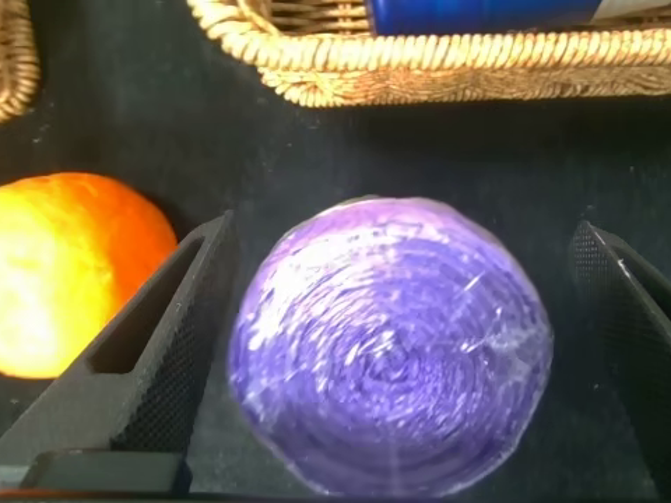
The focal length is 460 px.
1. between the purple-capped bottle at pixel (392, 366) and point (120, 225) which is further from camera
point (120, 225)
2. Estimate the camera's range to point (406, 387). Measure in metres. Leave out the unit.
0.083
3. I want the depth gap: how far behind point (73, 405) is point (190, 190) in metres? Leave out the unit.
0.130
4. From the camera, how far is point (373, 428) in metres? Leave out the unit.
0.085
